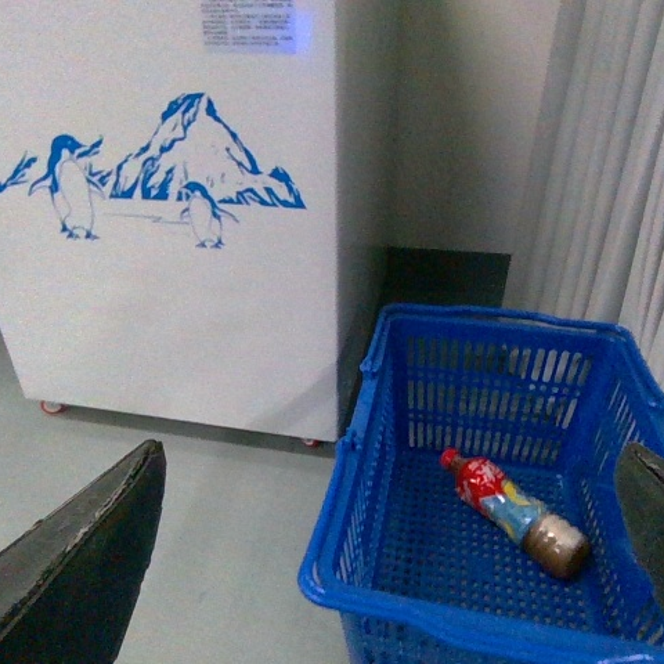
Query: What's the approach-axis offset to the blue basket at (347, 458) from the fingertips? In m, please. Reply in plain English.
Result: For the fingertips to be even with the blue basket at (347, 458), the arm must advance 0.315 m.
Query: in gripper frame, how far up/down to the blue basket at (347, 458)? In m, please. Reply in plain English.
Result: For the arm to point straight at the blue basket at (347, 458), its up/down shift in the gripper's frame is 0.286 m down.
